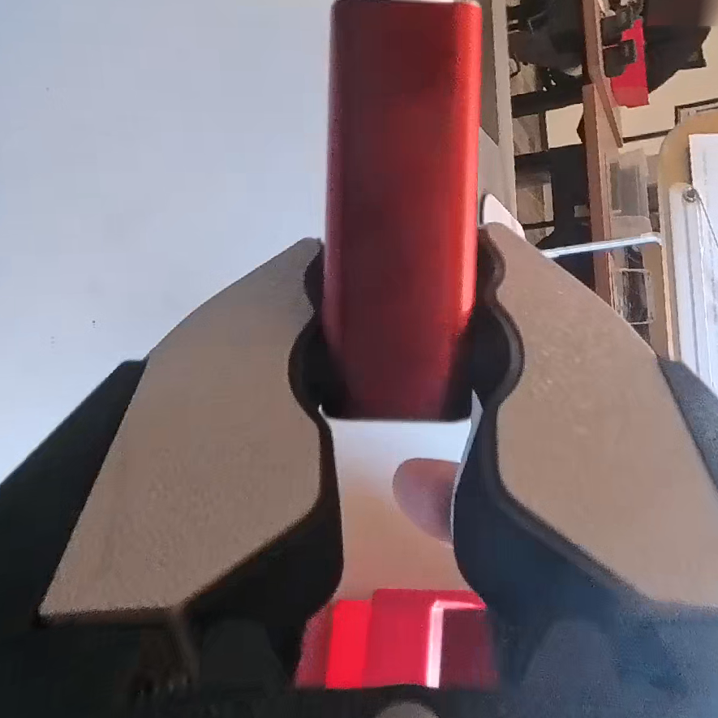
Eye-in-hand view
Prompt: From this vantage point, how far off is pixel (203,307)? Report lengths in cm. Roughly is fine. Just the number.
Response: 11

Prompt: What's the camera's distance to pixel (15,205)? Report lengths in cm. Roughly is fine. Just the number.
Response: 16

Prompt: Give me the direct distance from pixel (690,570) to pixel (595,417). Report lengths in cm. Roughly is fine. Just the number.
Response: 2

